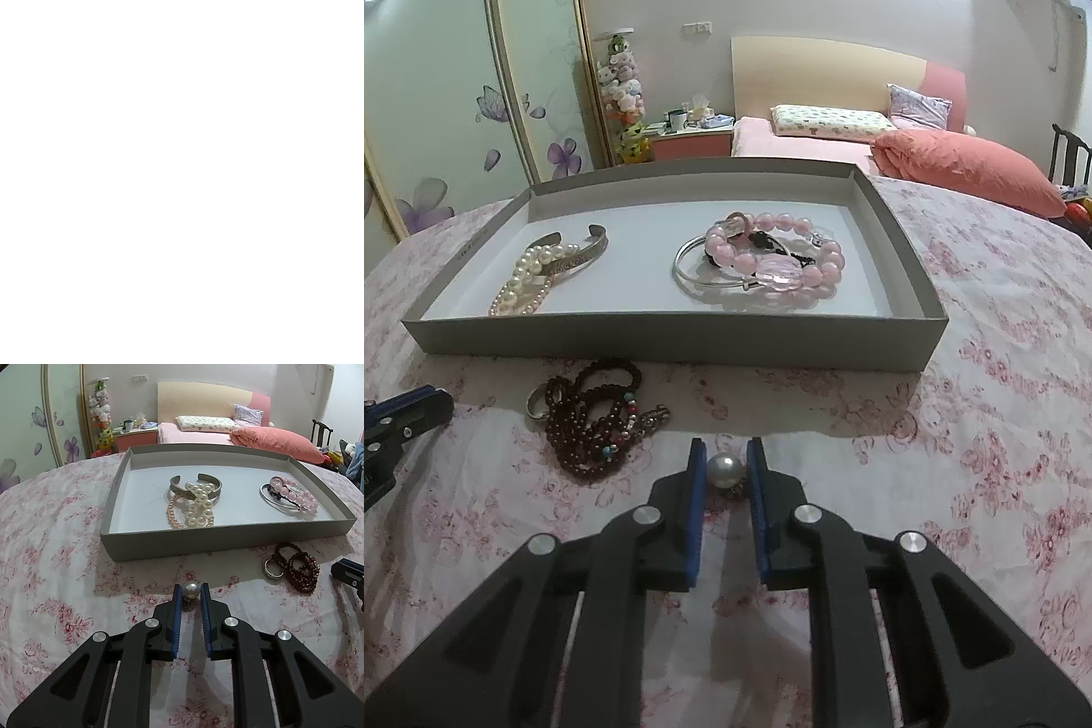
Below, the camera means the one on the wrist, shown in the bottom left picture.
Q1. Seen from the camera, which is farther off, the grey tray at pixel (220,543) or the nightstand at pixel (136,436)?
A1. nightstand

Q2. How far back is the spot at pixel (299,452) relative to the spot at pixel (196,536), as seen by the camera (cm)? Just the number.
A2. 78.9

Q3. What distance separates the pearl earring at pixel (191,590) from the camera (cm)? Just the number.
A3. 12.0

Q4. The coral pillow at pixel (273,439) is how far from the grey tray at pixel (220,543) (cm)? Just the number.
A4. 122.1

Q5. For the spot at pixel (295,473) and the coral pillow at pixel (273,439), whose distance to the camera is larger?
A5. coral pillow at pixel (273,439)

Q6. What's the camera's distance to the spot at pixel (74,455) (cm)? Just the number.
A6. 132.3

